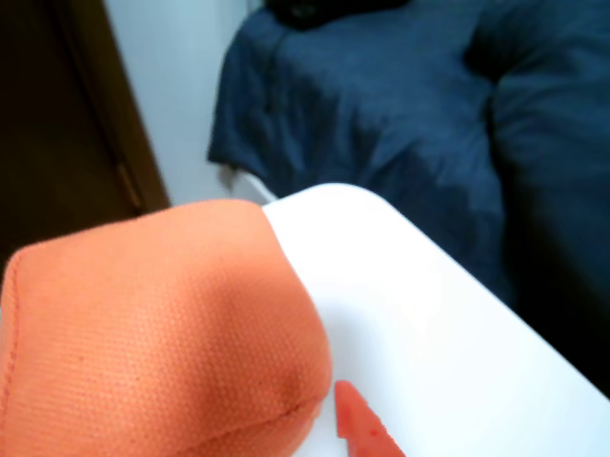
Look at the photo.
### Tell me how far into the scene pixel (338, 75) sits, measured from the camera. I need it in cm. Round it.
42 centimetres

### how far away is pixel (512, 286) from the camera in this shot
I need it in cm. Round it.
30 centimetres

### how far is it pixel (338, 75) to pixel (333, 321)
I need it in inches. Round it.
15 inches

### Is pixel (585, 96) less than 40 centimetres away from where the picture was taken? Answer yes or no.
Yes

